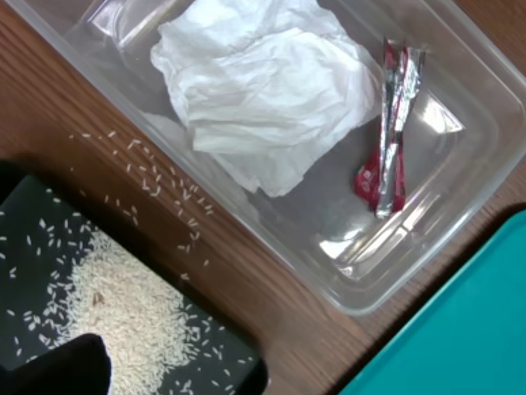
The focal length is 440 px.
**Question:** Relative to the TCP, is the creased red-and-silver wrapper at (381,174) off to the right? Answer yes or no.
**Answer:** yes

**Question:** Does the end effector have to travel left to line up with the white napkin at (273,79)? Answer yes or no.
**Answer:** yes

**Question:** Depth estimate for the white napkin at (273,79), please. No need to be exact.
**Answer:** approx. 13 inches

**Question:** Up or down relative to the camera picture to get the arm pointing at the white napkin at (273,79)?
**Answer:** up

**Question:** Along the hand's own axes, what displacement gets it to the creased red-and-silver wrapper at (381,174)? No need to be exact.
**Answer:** 2 inches right, then 2 inches down, then 9 inches forward

